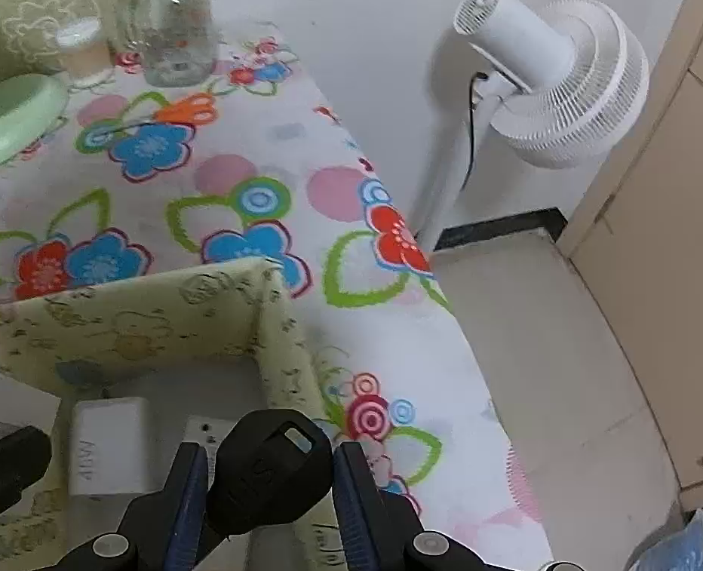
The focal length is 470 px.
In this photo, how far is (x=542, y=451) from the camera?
1.02 m

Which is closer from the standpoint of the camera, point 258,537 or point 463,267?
point 258,537

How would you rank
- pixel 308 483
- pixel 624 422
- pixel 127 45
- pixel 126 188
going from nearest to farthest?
pixel 308 483
pixel 126 188
pixel 127 45
pixel 624 422

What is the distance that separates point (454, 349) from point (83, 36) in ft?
1.61

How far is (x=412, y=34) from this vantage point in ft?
2.20

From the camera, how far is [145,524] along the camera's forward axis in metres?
0.07

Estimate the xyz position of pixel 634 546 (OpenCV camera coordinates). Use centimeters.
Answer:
(77.1, 62.1, 89.7)

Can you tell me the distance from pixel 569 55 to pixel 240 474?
664mm

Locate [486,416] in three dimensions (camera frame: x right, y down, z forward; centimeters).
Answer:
(9.0, 8.2, 28.6)

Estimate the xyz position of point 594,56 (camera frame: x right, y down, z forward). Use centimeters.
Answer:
(33.9, -31.2, 51.3)

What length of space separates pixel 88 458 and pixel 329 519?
0.14 m

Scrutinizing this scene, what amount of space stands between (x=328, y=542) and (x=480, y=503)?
0.14 m

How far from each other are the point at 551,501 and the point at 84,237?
1.09 metres

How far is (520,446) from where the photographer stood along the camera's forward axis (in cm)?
102.1

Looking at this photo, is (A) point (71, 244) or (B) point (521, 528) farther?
(A) point (71, 244)

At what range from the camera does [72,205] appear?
13.63 inches

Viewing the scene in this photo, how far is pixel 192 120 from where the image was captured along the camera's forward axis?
1.368 ft

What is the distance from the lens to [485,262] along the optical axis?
4.259 ft

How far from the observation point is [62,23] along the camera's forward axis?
0.43m

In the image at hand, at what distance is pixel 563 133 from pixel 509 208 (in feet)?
2.35

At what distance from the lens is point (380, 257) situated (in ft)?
1.13

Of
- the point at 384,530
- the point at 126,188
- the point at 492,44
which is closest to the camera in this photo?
the point at 384,530

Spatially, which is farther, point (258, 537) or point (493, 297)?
point (493, 297)
